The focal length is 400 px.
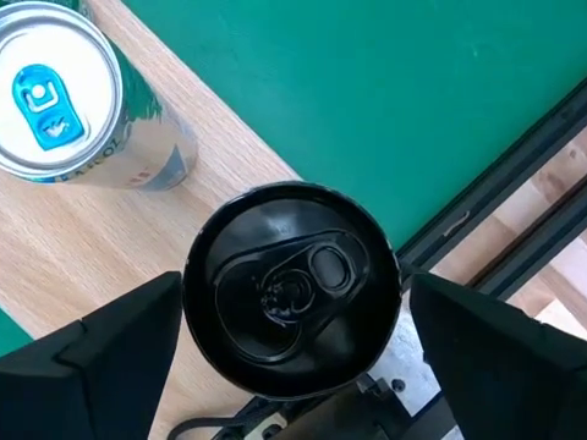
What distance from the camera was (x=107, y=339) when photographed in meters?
0.07

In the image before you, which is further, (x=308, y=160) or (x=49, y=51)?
(x=308, y=160)

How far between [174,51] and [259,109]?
0.07m

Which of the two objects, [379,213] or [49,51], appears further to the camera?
[379,213]

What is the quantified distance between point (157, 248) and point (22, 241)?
0.284ft

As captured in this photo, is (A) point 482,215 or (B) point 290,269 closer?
(B) point 290,269

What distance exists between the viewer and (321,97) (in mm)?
282

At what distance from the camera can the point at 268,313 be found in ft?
0.34

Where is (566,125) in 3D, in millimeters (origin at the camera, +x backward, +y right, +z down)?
(-299, 195, -68)

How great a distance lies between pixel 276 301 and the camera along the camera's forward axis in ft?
0.34

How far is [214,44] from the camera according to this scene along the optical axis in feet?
0.91

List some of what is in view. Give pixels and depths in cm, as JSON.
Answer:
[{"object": "black-topped can", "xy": [292, 287], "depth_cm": 10.3}, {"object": "blue-tabbed can", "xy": [38, 91], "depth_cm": 11.4}]

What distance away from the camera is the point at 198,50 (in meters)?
0.28

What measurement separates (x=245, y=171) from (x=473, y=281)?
0.19m

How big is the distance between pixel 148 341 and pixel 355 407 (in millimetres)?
121

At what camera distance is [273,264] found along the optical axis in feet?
0.34

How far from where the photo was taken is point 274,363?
0.346 ft

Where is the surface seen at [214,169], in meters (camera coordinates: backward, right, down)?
(-0.251, -0.051, -0.032)
